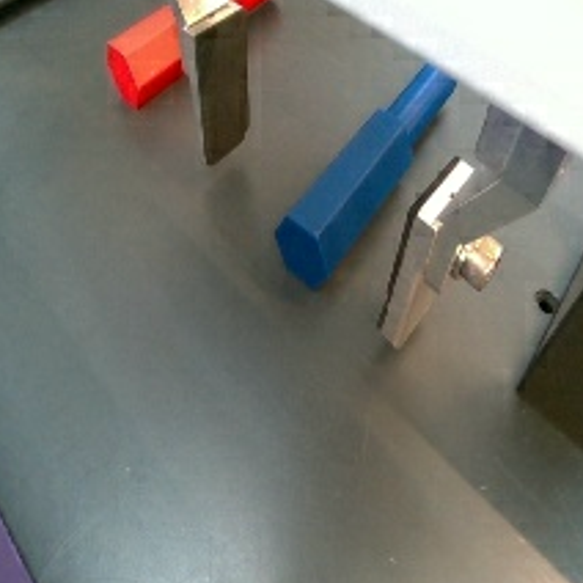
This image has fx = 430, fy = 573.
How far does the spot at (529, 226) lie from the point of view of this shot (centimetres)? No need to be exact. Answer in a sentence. Seen from the camera, the spot at (529, 226) lies at a depth of 16 cm.
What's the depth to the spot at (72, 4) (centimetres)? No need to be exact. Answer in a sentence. Measured from the camera, the spot at (72, 4) is 23 cm away.
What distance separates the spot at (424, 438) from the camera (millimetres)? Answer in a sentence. The z-distance from the camera to the spot at (424, 438) is 123 mm.
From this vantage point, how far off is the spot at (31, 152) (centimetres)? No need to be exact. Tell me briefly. The depth of the spot at (31, 152) is 18 cm.
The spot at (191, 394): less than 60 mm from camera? no
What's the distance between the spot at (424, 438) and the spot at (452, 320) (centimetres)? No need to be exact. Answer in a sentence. A string stretched from the spot at (424, 438) to the spot at (452, 320) would measure 3 cm.
